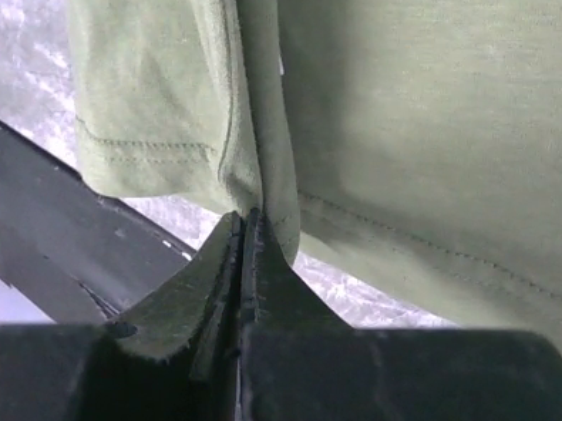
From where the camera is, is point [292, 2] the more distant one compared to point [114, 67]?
no
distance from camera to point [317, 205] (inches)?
Relative to the camera, point [317, 205] sits at a depth of 6.9 inches.
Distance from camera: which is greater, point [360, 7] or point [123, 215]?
Depth comparison of point [360, 7] and point [123, 215]: the farther is point [123, 215].
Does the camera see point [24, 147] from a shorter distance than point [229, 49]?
no
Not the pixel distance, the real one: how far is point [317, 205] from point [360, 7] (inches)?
A straight line from point [317, 205] to point [360, 7] would be 2.5 inches long.
